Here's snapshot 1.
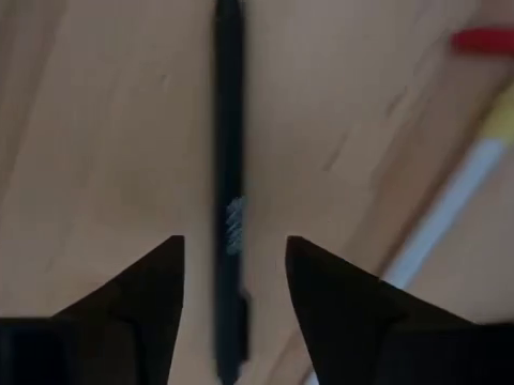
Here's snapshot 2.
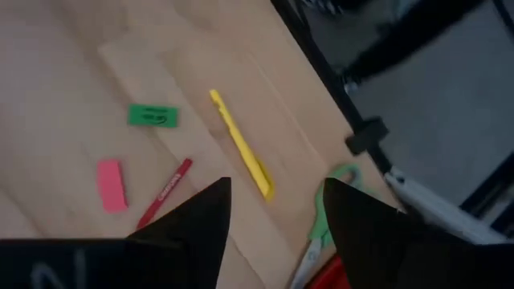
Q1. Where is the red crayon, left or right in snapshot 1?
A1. right

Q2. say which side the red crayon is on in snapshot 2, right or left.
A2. left

